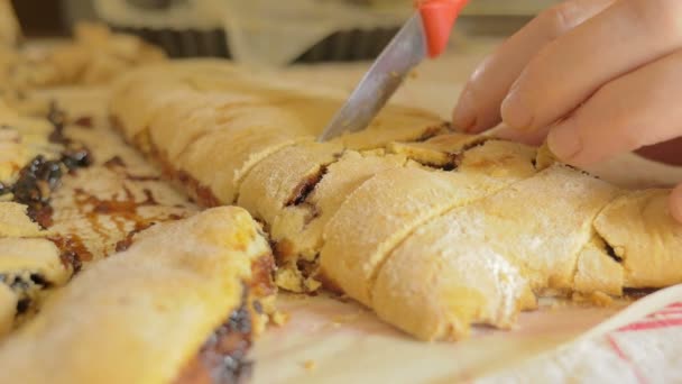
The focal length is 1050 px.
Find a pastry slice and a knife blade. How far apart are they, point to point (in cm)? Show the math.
Pastry slice: pixel (494, 257), depth: about 24.1 cm
Knife blade: pixel (380, 80), depth: about 29.9 cm
Gap in the image plane: about 5.3 cm
Depth gap = 29.9 - 24.1 = 5.8 cm
Total distance = sqrt(gap in the image plane^2 + depth gap^2) = sqrt(5.3^2 + 5.8^2) = 7.9 cm
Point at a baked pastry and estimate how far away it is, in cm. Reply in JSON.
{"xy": [234, 125], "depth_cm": 30.4}
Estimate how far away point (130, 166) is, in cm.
33.0
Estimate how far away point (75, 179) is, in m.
0.316
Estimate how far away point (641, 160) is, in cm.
31.6
